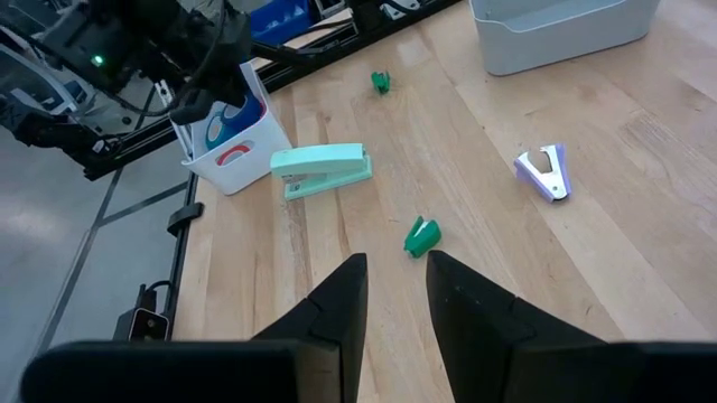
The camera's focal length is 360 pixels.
[request] How far must the fingertips go to be at the pale grey bin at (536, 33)? Report lengths in mm.
[reply] Roughly 409 mm.
[request] How far must the fingertips go to be at the purple staple remover? Report lengths in mm.
[reply] Roughly 280 mm.
[request] How far must the fingertips go to be at the mint-green stapler? Report lengths in mm.
[reply] Roughly 331 mm.
